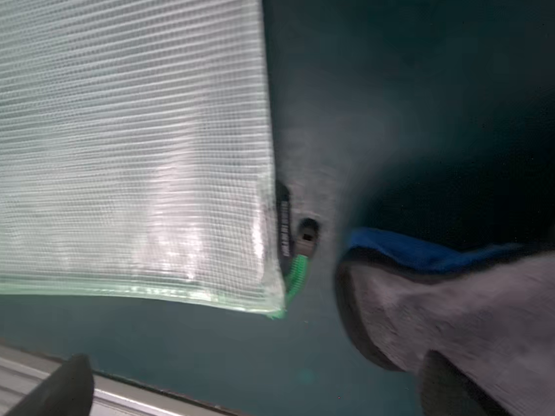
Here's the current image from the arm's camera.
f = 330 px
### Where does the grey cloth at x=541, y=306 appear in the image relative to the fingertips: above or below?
Above.

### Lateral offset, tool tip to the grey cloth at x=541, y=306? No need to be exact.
Right: 115 millimeters.

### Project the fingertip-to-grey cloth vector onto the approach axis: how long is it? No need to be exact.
Approx. 39 millimeters.

